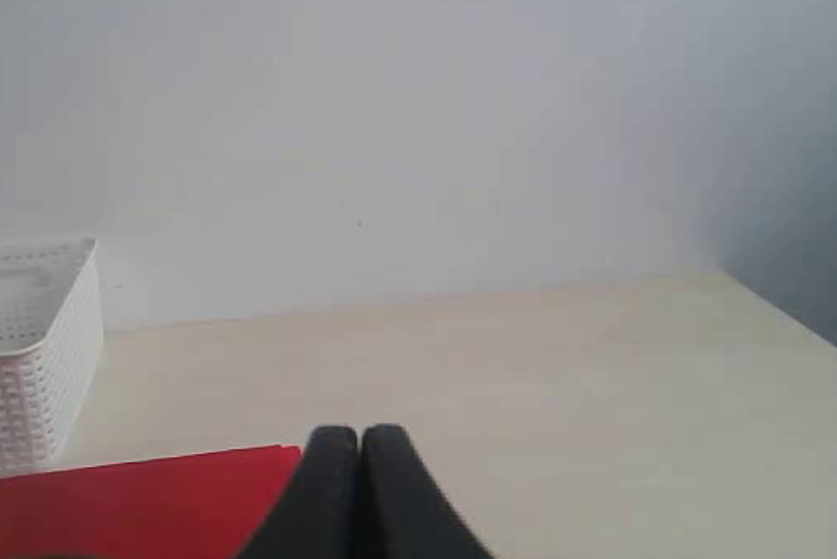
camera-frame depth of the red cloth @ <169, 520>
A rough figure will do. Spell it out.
Forty-five centimetres
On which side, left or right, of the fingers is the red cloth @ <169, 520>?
Left
